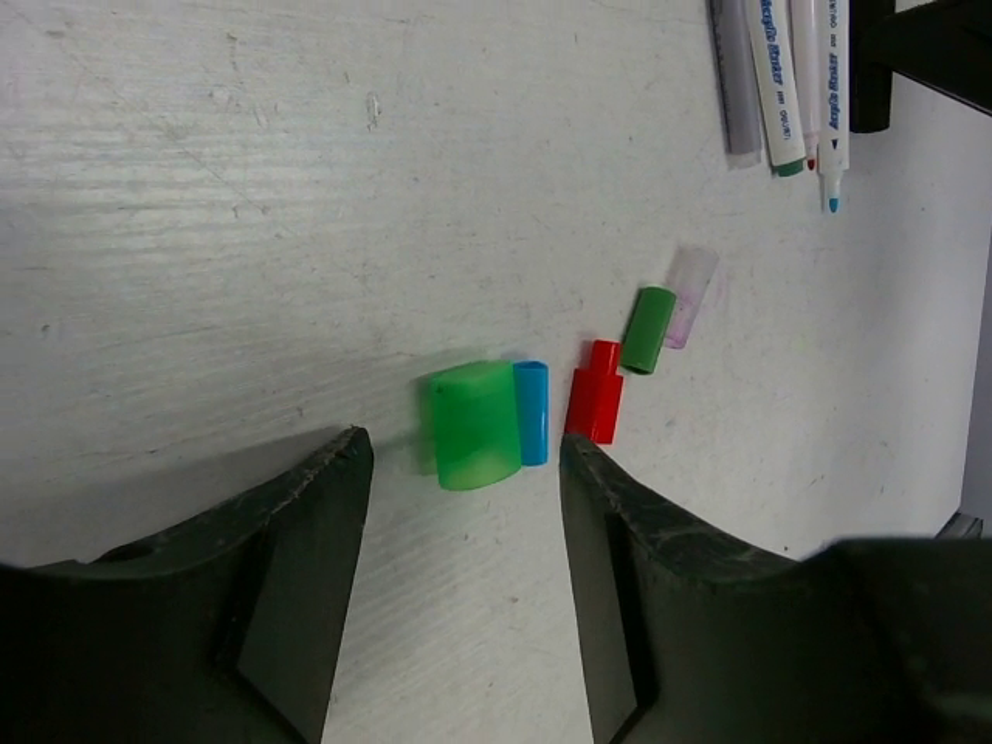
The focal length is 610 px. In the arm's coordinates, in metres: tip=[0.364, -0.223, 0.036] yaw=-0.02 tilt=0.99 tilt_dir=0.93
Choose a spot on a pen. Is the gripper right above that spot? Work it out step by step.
Pen: at (741, 99)
Where the gripper would land: (433, 437)
Offset right in the image ≈ 0.144 m
Offset up in the image ≈ 0.112 m
Image right, in the arm's axes = (cos(yaw), sin(yaw)) = (cos(-0.02), sin(-0.02)) = (1.000, -0.020)
Image up, in the arm's axes = (-sin(yaw), cos(yaw)) = (0.020, 1.000)
Move = offset right * image right + offset up * image up = 0.144 * (1.000, -0.020) + 0.112 * (0.020, 1.000) = (0.146, 0.109) m
Goal = tip + move = (0.364, -0.223) + (0.146, 0.109) = (0.510, -0.114) m
Distance to move = sqrt(0.146^2 + 0.109^2) = 0.182 m
Lined up (within 0.02 m)? 0.182 >= 0.02, so no
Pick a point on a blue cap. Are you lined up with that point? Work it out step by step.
Blue cap: at (529, 372)
Where the gripper would land: (433, 437)
Offset right in the image ≈ 0.033 m
Offset up in the image ≈ 0.015 m
Image right, in the arm's axes = (cos(yaw), sin(yaw)) = (cos(-0.02), sin(-0.02)) = (1.000, -0.020)
Image up, in the arm's axes = (-sin(yaw), cos(yaw)) = (0.020, 1.000)
Move = offset right * image right + offset up * image up = 0.033 * (1.000, -0.020) + 0.015 * (0.020, 1.000) = (0.033, 0.014) m
Goal = tip + move = (0.364, -0.223) + (0.033, 0.014) = (0.397, -0.209) m
Distance to move = sqrt(0.033^2 + 0.014^2) = 0.036 m
Lined up (within 0.02 m)? 0.036 >= 0.02, so no
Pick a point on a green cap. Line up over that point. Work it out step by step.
Green cap: at (473, 396)
Where the gripper would land: (433, 437)
Offset right in the image ≈ 0.009 m
Offset up in the image ≈ 0.011 m
Image right, in the arm's axes = (cos(yaw), sin(yaw)) = (cos(-0.02), sin(-0.02)) = (1.000, -0.020)
Image up, in the arm's axes = (-sin(yaw), cos(yaw)) = (0.020, 1.000)
Move = offset right * image right + offset up * image up = 0.009 * (1.000, -0.020) + 0.011 * (0.020, 1.000) = (0.009, 0.011) m
Goal = tip + move = (0.364, -0.223) + (0.009, 0.011) = (0.373, -0.212) m
Distance to move = sqrt(0.009^2 + 0.011^2) = 0.014 m
Lined up before moving (within 0.02 m)? 0.014 < 0.02, so yes
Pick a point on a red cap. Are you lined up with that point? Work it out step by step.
Red cap: at (597, 386)
Where the gripper would land: (433, 437)
Offset right in the image ≈ 0.064 m
Offset up in the image ≈ 0.007 m
Image right, in the arm's axes = (cos(yaw), sin(yaw)) = (cos(-0.02), sin(-0.02)) = (1.000, -0.020)
Image up, in the arm's axes = (-sin(yaw), cos(yaw)) = (0.020, 1.000)
Move = offset right * image right + offset up * image up = 0.064 * (1.000, -0.020) + 0.007 * (0.020, 1.000) = (0.064, 0.006) m
Goal = tip + move = (0.364, -0.223) + (0.064, 0.006) = (0.428, -0.217) m
Distance to move = sqrt(0.064^2 + 0.006^2) = 0.064 m
Lined up (within 0.02 m)? 0.064 >= 0.02, so no
